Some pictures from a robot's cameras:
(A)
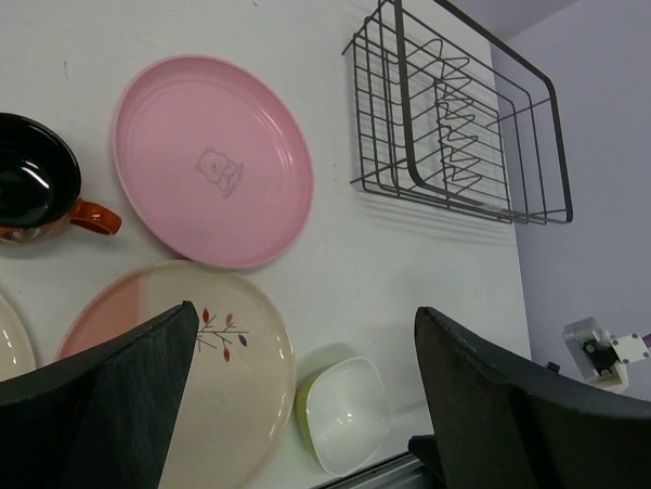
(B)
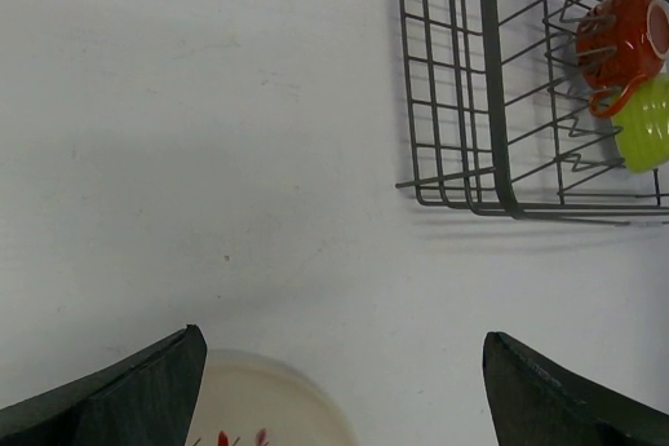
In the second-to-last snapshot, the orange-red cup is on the left.
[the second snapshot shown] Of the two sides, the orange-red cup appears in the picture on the right.
